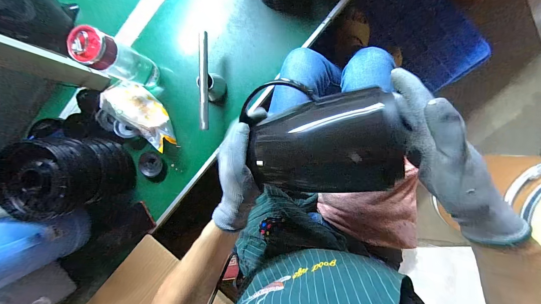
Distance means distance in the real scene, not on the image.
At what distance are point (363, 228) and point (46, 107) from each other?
757 millimetres

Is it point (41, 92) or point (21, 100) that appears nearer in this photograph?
point (21, 100)

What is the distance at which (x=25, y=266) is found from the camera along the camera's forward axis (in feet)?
1.464

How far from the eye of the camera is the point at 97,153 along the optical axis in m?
0.485

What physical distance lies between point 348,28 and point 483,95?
82.1 centimetres

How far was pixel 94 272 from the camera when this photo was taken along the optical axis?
64.3 centimetres

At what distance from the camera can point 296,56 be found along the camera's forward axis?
18.02 inches

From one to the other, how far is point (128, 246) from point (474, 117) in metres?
1.598

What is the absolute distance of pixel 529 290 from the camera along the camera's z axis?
0.725 feet

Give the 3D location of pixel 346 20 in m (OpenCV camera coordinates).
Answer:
(0.270, -0.468, 0.816)

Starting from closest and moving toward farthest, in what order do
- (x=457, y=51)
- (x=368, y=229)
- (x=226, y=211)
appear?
(x=226, y=211) < (x=368, y=229) < (x=457, y=51)

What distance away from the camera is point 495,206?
0.700 ft

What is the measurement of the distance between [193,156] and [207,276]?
1.037 ft

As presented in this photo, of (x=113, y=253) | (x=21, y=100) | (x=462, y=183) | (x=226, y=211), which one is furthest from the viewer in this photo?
(x=113, y=253)

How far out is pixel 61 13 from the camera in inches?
23.28

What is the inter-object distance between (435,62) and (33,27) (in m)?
1.213

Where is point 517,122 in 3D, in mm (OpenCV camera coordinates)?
(1183, -139, 1098)

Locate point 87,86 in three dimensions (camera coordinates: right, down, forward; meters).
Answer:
(-0.457, -0.164, 0.575)

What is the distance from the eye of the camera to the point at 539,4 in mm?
1154

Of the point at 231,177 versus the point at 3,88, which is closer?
the point at 231,177

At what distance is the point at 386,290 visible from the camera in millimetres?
257

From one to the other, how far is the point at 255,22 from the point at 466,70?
2.577 ft

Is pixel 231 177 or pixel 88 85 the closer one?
pixel 231 177
